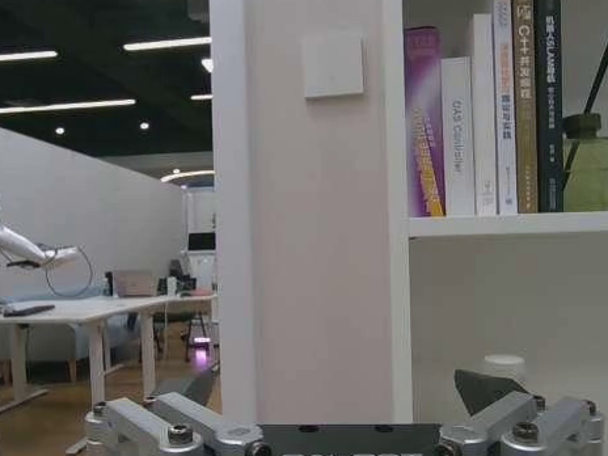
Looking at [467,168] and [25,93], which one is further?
[25,93]

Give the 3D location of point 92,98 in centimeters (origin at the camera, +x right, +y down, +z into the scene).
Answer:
(-275.4, -167.3, 682.4)

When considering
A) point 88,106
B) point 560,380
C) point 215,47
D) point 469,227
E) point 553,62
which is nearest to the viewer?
point 469,227

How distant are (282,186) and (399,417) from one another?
38.9 centimetres

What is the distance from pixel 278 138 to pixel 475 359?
42.1 centimetres

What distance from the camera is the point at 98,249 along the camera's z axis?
544.8 cm

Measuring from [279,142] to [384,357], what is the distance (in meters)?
0.347

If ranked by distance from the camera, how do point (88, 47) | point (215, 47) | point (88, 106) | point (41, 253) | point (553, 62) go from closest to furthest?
point (553, 62), point (215, 47), point (41, 253), point (88, 47), point (88, 106)

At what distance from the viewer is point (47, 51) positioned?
241.06 inches

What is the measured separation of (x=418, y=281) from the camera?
719 mm

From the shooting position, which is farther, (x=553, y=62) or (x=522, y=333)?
(x=522, y=333)

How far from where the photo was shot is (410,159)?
550 mm

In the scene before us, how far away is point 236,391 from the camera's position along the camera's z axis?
2.461 feet

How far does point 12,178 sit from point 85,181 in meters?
1.039

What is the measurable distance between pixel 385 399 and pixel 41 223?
4.657m

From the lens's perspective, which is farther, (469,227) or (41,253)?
(41,253)

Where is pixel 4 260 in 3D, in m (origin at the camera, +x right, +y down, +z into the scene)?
(-1.983, 0.214, 3.403)

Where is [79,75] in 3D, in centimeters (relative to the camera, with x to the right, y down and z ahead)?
(-292.2, -197.8, 683.2)

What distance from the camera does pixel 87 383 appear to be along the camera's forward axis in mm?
3996

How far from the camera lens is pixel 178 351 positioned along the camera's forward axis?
205.49 inches

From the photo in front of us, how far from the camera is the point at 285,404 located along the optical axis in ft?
2.458

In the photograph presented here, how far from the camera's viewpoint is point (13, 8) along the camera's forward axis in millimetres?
5136

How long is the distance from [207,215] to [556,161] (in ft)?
19.229
